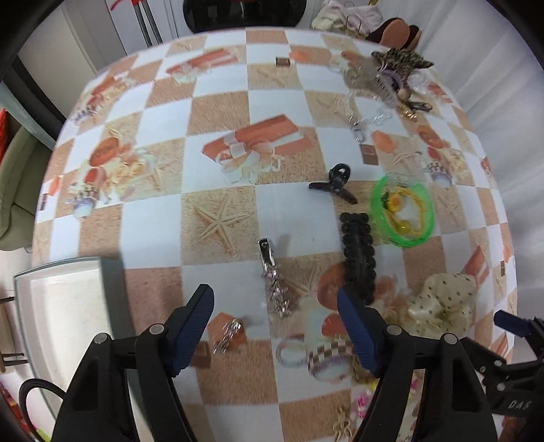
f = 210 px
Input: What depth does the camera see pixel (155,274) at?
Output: About 0.155 m from the camera.
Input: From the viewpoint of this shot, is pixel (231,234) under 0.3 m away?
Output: Yes
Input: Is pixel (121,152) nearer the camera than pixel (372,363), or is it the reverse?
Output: I'd say pixel (372,363).
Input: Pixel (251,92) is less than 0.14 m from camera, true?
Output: No
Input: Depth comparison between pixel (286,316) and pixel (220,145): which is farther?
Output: Pixel (220,145) is the more distant one.
